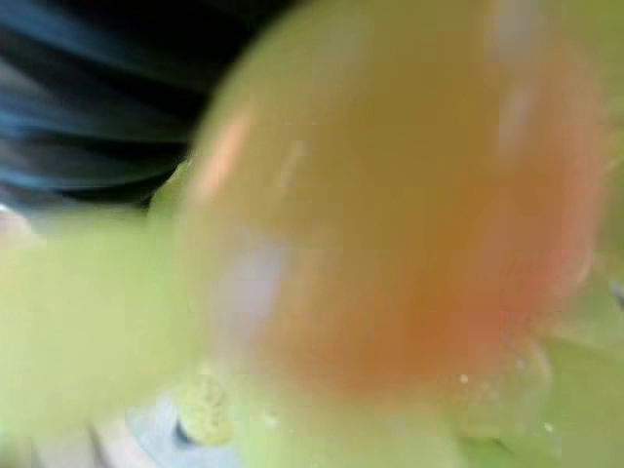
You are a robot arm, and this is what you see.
Seen from the camera, point 538,307 lies at a depth of 0.062 m.
Relative to the camera, point 396,313 sits at a depth of 0.054 m.
Point 471,369 lies at roughly 0.060 m from the camera.
The z-distance from the camera to point 369,17 is 0.046 m.
Looking through the camera, point 598,389 is about 0.090 m away.
